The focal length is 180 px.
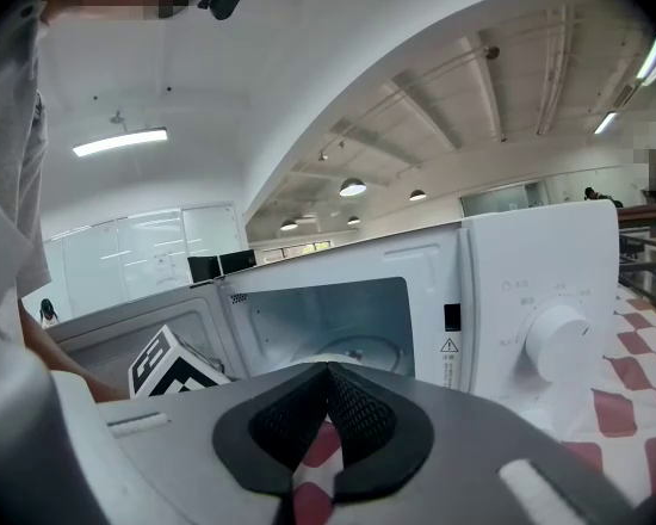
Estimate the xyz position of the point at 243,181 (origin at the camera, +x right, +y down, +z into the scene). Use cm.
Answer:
(-152.5, -147.7, 298.3)

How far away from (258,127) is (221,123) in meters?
0.837

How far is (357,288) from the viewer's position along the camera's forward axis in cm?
45.1

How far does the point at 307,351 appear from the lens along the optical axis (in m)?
0.380

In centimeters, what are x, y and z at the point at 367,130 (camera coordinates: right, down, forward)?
(85.5, -285.4, 339.1)

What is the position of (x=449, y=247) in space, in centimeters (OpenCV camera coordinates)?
(7.9, -1.0, 10.6)

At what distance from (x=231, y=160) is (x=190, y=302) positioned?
3.815 meters

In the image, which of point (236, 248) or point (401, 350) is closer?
point (401, 350)

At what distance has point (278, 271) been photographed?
0.198 m

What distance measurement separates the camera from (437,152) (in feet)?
13.816

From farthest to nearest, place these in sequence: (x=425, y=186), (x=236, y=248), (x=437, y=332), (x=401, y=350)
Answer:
(x=425, y=186) > (x=236, y=248) > (x=401, y=350) > (x=437, y=332)

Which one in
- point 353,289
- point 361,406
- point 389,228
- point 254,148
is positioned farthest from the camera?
point 389,228

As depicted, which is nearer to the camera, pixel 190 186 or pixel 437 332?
pixel 437 332

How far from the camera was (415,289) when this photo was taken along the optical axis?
0.122m

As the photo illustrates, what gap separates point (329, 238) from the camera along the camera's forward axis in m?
5.623

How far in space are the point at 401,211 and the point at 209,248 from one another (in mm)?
5168

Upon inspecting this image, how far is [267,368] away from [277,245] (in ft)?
15.825

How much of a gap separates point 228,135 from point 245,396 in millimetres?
3944

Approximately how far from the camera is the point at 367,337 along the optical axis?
398mm

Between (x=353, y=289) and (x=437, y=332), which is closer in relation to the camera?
(x=437, y=332)

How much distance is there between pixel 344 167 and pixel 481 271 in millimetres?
5031

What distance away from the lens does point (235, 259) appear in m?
1.674

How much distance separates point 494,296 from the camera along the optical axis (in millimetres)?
76
